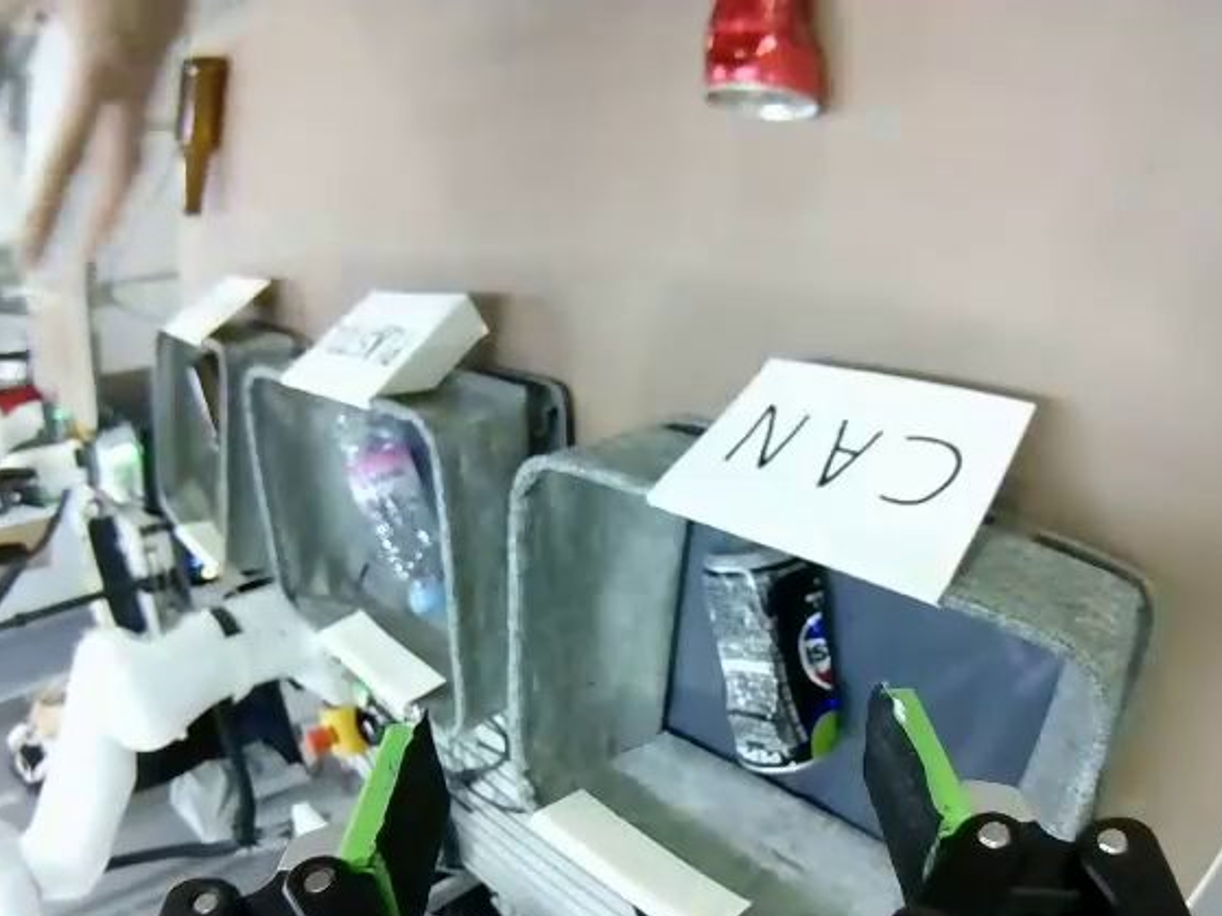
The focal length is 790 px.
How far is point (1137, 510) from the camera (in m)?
0.277
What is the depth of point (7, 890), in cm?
62.9
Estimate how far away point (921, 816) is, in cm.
11.0
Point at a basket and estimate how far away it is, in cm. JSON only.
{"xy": [578, 569], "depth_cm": 42.8}
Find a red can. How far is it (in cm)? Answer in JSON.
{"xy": [764, 57], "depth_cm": 29.0}
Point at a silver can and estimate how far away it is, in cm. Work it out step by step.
Pixel: (764, 643)
Opposite edges: (721, 665), (829, 653)
Apparent span = sqrt((829 - 721)^2 + (665 - 653)^2) = 109 px
Physical span: about 5.4 cm
Distance from the camera = focal length * physical span / apparent span = 790 * 5.4 / 109 = 39.1 cm
